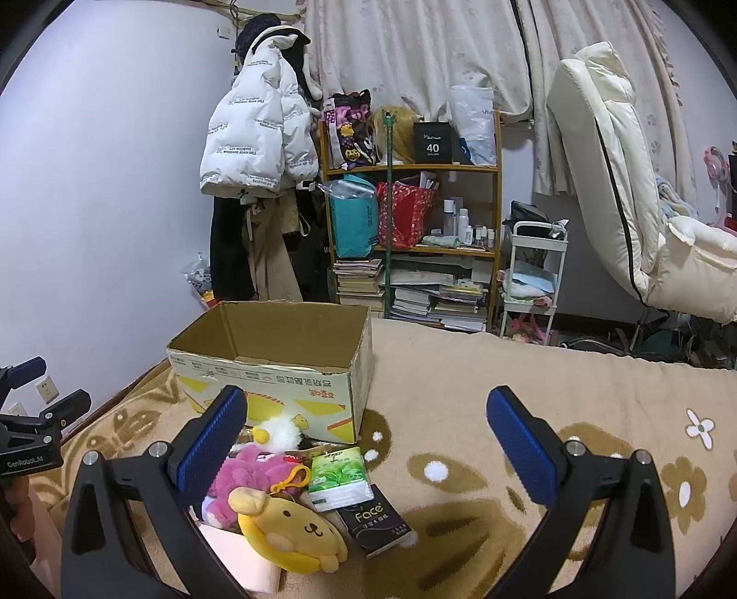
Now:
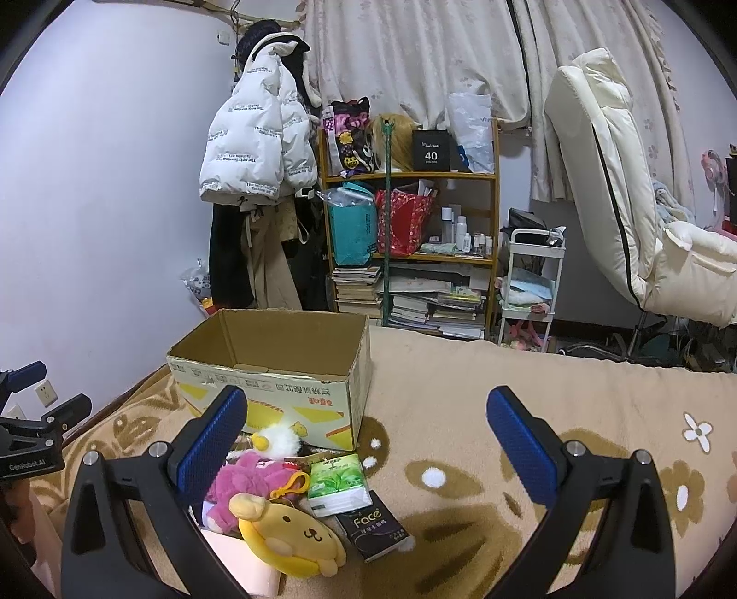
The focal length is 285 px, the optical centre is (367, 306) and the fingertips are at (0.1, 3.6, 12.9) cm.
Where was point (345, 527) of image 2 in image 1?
[346, 522]
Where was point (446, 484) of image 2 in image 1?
[449, 479]
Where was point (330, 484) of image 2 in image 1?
[331, 478]
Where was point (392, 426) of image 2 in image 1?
[394, 420]
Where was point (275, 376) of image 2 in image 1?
[276, 368]
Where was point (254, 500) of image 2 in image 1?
[254, 495]
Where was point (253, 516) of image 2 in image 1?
[253, 511]
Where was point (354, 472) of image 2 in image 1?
[356, 466]
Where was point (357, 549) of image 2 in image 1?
[358, 545]
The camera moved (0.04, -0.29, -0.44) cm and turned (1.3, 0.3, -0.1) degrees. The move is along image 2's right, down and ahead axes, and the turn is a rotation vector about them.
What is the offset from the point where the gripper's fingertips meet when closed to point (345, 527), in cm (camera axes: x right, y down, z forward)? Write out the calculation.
In image 1: (346, 522)
Lens distortion: too large to triangulate
Depth ~ 20.1 cm
Right of the camera ~ -2.0 cm
Down from the camera ~ 20.1 cm
Offset = (right, down, depth) - fingertips = (-2.0, 20.1, 20.1) - (0.1, 3.6, 12.9) = (-2.1, 16.5, 7.2) cm
If I closed now, would that point be between the fingertips? no
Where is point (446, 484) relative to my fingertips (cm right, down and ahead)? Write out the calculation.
In image 1: (449, 479)
Lens distortion: too large to triangulate
Depth ~ 25.7 cm
Right of the camera ~ 8.6 cm
Down from the camera ~ 19.4 cm
Offset = (right, down, depth) - fingertips = (8.6, 19.4, 25.7) - (0.1, 3.6, 12.9) = (8.5, 15.8, 12.8) cm
If I closed now, would that point be between the fingertips? no
